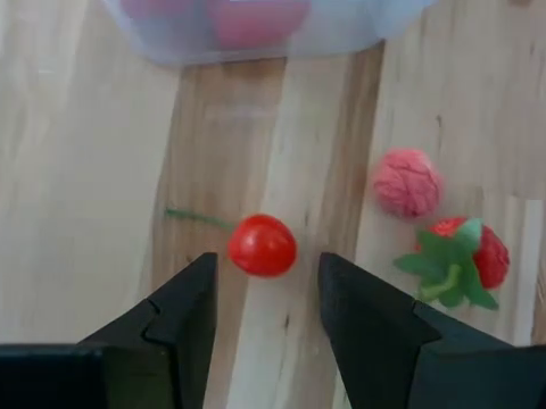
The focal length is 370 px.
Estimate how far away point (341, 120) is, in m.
0.159
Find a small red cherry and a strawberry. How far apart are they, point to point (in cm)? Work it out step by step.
Small red cherry: pixel (262, 245), depth ~ 13.3 cm
Strawberry: pixel (466, 256), depth ~ 13.2 cm
Difference in the image plane ~ 7.4 cm
Depth difference = 13.3 - 13.2 = 0.1 cm
Straight-line distance = sqrt(difference in the image plane**2 + depth difference**2) = sqrt(7.4**2 + 0.1**2) = 7.4 cm
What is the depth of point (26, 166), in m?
0.144
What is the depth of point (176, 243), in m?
0.148
